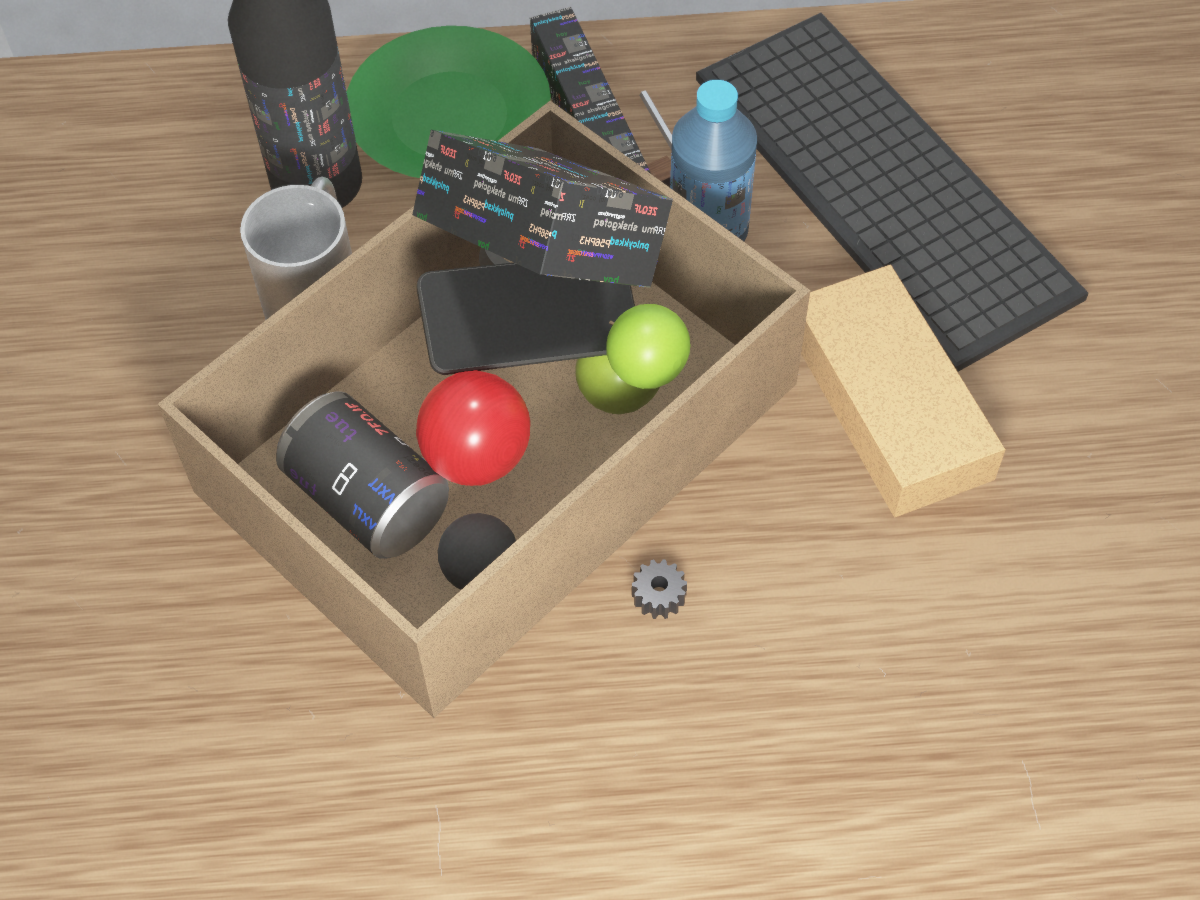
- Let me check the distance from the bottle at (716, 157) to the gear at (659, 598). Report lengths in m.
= 0.34
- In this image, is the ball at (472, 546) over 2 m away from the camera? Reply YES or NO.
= NO
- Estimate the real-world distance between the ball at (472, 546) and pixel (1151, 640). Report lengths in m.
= 0.48
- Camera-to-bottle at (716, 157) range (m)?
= 1.33
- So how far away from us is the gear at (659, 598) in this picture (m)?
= 1.25
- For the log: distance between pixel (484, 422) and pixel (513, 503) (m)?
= 0.11
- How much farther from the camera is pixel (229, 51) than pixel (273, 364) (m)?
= 0.27
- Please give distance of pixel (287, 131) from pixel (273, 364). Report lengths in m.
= 0.20
